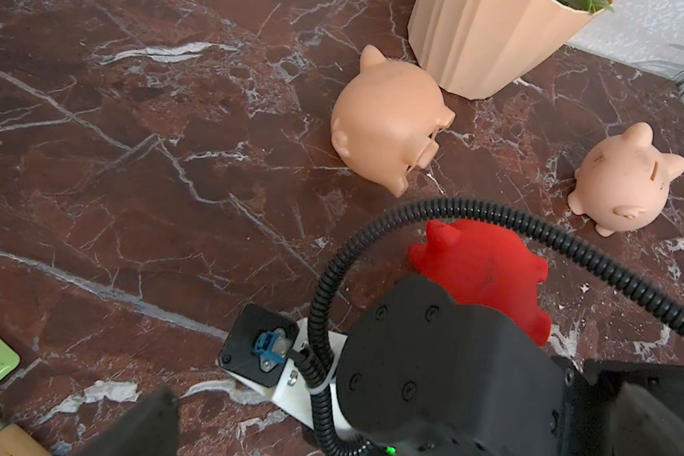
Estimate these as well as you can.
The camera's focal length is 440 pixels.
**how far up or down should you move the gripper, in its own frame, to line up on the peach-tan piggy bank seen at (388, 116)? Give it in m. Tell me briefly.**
It's 0.051 m down in the gripper's frame.

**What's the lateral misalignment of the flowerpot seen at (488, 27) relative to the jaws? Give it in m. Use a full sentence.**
The lateral offset of the flowerpot seen at (488, 27) from the gripper fingertips is 0.102 m to the right.

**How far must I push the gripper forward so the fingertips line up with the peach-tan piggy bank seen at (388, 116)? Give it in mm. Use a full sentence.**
The forward offset of the peach-tan piggy bank seen at (388, 116) from the gripper's fingertips along the gripper's axis is 300 mm.

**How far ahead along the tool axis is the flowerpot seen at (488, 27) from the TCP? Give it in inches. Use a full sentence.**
Counting only the direction the gripper points, the flowerpot seen at (488, 27) is ahead of the jaw tips by 16.2 in.

